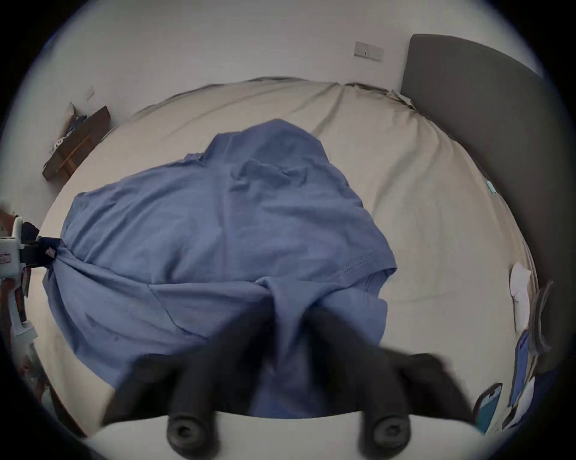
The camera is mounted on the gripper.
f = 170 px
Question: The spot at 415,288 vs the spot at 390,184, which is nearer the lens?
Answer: The spot at 415,288

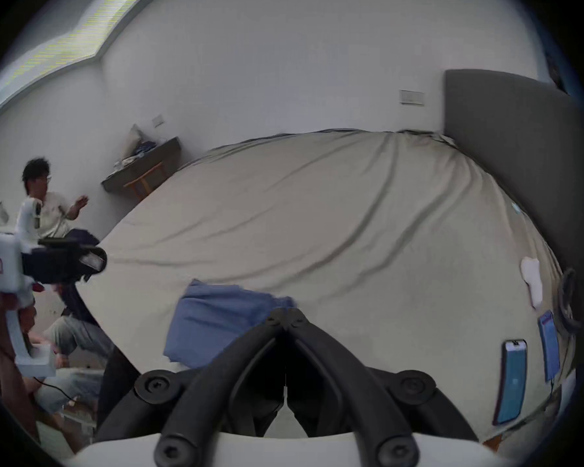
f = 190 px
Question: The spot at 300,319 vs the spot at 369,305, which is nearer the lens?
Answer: The spot at 300,319

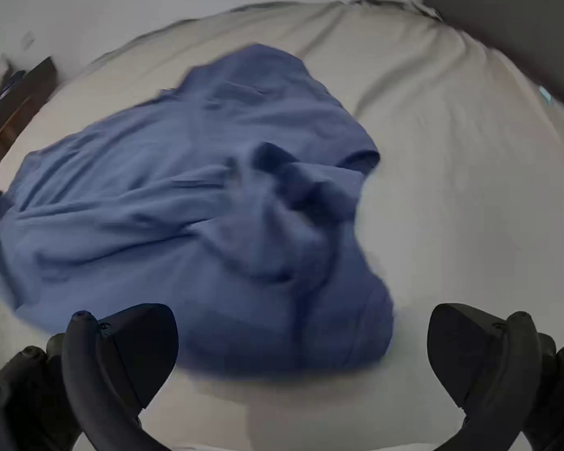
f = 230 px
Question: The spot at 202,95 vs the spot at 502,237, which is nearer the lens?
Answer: The spot at 502,237

